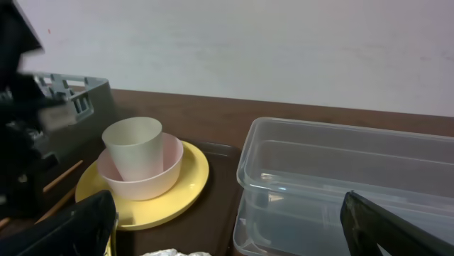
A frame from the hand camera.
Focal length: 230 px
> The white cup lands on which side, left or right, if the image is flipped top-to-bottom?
left
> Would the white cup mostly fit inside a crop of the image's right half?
no
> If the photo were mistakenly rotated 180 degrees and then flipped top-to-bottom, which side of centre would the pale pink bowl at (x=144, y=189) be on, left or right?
right
